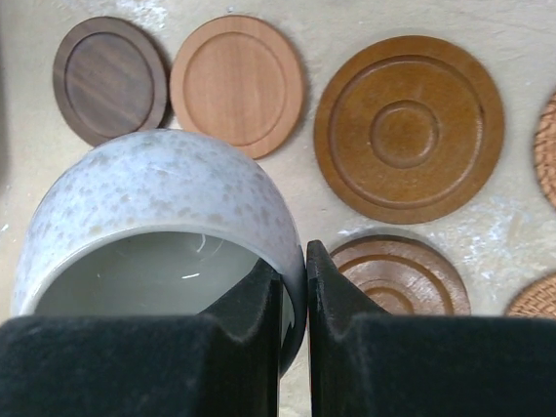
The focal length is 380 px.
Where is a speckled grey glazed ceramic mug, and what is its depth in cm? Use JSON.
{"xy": [162, 217], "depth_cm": 9.6}
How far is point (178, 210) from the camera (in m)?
0.099
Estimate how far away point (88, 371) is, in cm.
3.2
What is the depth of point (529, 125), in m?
0.220
